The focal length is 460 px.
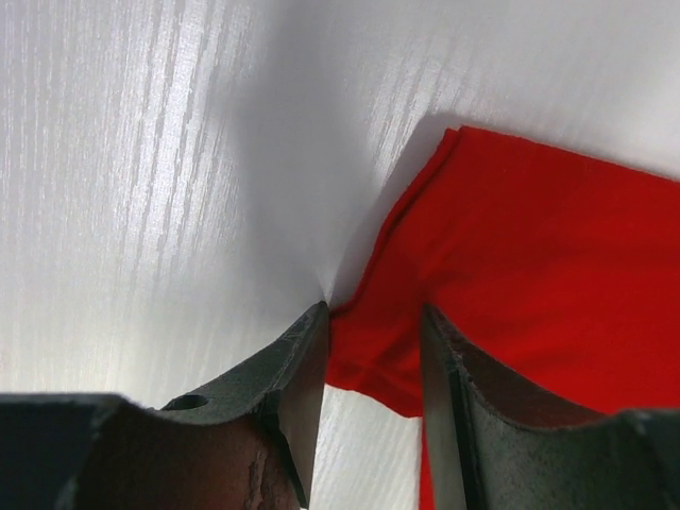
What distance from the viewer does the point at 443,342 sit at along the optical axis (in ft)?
0.344

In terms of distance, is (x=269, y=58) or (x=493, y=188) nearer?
(x=269, y=58)

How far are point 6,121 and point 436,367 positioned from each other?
0.118 metres

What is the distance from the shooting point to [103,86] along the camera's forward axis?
0.114 meters

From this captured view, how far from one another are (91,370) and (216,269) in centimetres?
5.5

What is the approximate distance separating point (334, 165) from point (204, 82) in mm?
39

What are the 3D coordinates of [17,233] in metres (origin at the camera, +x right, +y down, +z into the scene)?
(-0.086, -0.006, 0.129)

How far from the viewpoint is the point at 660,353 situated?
0.177 meters

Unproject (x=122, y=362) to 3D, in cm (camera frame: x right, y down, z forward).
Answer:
(-7.0, 3.5, 15.3)

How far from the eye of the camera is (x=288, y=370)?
90mm

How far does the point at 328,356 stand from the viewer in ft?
0.478

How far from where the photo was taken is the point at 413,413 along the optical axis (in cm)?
17.4

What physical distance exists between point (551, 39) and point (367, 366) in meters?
0.116

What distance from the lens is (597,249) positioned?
150 millimetres

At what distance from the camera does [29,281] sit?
0.446 ft

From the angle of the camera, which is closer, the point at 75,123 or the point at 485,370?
the point at 485,370

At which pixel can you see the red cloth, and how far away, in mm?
(577,276), 155 mm
